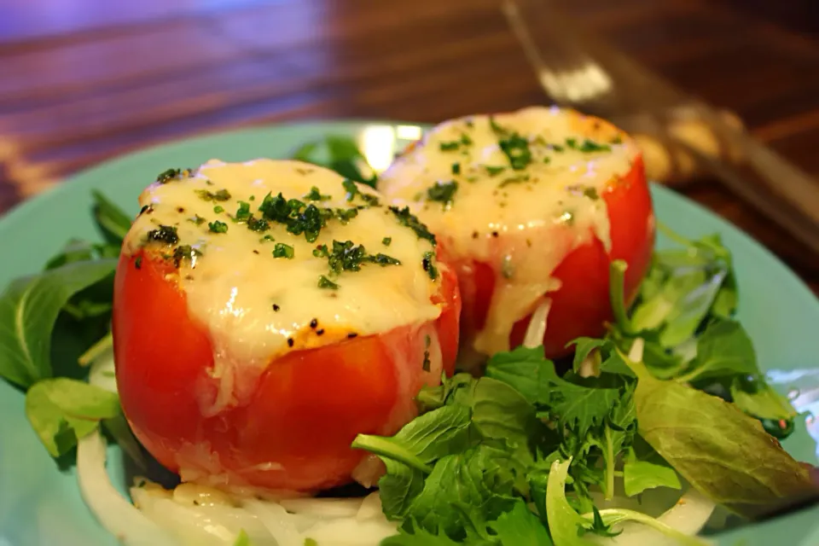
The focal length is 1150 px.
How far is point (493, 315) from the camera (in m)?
0.272
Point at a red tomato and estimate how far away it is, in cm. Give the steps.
Location: (282, 397)
Endpoints: (116, 371), (449, 374)
Size in pixels = √((449 - 116)² + (374 - 371)²) = 333 px
Real size ≈ 6.7 cm
Distance from the camera = focal length × real size / size in pixels = 1150 × 6.7 / 333 = 23.1 cm
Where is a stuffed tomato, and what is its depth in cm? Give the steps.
Location: (274, 323)
Endpoints: (118, 364), (453, 275)
Size in pixels = √((453 - 118)² + (364 - 275)²) = 347 px
Real size ≈ 7.0 cm
Distance from the camera = focal length × real size / size in pixels = 1150 × 7.0 / 347 = 23.2 cm
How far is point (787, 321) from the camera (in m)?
0.295
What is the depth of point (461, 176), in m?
0.284
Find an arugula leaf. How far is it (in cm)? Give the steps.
Location: (716, 448)
Endpoints: (630, 363), (798, 496)
Size in pixels = √((798 - 630)² + (496 - 363)²) = 214 px
Real size ≈ 4.6 cm
Distance from the camera = focal length × real size / size in pixels = 1150 × 4.6 / 214 = 24.7 cm
